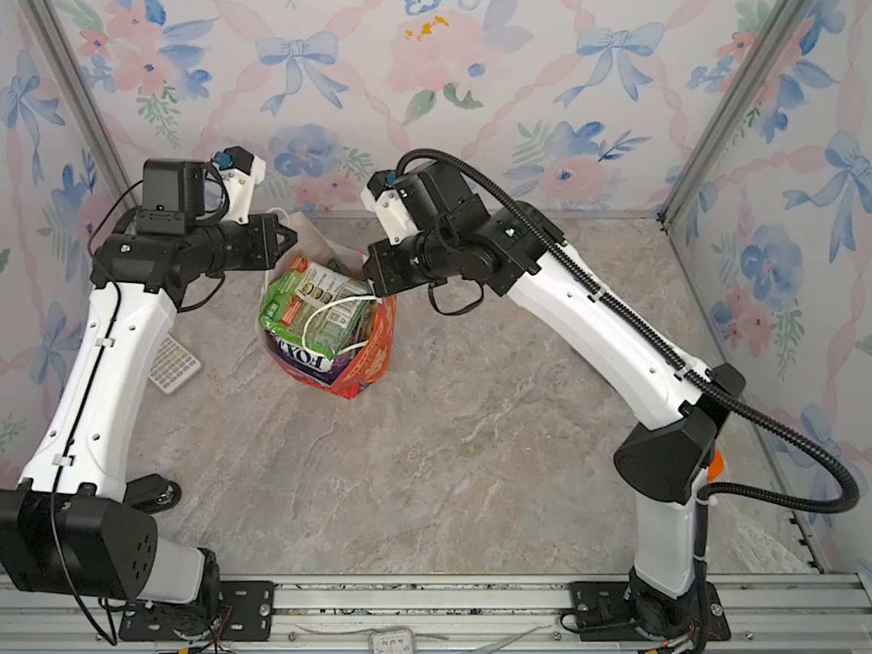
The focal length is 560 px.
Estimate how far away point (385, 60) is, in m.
1.00
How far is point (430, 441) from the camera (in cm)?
90.8
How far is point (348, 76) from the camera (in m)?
1.02
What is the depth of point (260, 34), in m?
0.96
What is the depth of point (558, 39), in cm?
96.6
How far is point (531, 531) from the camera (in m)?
0.83
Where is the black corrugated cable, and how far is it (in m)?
(554, 227), 0.535 m
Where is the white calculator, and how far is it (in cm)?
(174, 365), 98.2 cm
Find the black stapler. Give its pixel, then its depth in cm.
(153, 493), 80.6 cm
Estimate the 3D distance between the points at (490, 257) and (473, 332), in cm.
55.0
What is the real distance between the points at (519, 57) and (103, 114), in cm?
78.5
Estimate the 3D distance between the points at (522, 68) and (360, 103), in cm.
30.1
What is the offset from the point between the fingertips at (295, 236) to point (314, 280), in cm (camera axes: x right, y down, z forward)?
2.3, 6.0, 3.6
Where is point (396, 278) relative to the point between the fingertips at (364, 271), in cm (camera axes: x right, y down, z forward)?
3.8, 0.9, -9.5
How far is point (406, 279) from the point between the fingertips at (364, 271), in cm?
10.7
